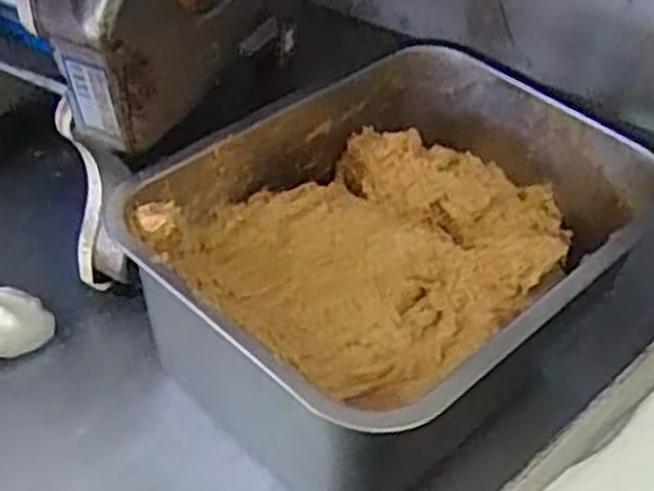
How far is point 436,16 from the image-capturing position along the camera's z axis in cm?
112.7

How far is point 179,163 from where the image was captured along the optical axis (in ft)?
2.008

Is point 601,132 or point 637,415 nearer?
point 637,415

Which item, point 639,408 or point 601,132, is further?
point 601,132

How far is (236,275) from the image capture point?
0.623 metres

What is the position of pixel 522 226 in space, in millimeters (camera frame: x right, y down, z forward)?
(141, -13, 640)

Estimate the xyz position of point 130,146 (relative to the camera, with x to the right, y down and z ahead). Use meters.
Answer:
(-0.130, -0.065, 0.585)

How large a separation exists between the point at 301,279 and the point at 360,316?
0.180 ft

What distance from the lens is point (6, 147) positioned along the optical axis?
81.6cm

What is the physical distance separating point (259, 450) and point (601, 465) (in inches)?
9.43

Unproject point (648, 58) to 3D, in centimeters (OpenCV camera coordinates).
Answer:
(35.4, -20.5, 99.2)

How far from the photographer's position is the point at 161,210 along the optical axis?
0.559 metres

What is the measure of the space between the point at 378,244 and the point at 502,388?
140 mm

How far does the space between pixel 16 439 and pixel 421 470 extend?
291 millimetres

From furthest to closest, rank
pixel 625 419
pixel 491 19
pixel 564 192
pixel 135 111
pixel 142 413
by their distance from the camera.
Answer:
pixel 491 19, pixel 564 192, pixel 142 413, pixel 135 111, pixel 625 419

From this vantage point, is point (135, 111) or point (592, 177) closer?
point (135, 111)

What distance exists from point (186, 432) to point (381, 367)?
0.152 m

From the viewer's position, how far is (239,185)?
0.658 m

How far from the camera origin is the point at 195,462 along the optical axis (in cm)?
61.6

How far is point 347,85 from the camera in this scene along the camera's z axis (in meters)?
0.710

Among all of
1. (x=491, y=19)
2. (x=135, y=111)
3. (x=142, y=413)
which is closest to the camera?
(x=135, y=111)

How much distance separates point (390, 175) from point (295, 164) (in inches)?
2.97

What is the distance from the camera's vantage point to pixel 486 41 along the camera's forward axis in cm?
104.9
